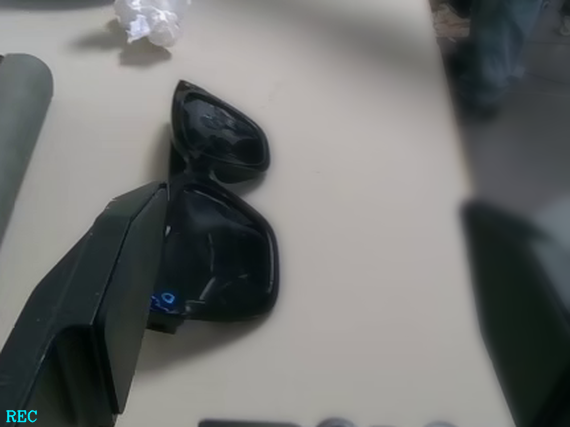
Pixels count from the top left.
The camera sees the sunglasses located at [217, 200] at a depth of 8.9 inches.
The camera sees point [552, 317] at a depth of 3.5 inches.
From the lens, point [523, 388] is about 3.8 inches away.
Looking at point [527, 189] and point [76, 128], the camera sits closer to point [76, 128].
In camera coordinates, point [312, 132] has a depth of 12.0 inches.
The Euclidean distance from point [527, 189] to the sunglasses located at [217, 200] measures 56.7 inches.
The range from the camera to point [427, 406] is 7.7 inches.
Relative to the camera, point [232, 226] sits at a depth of 8.7 inches.
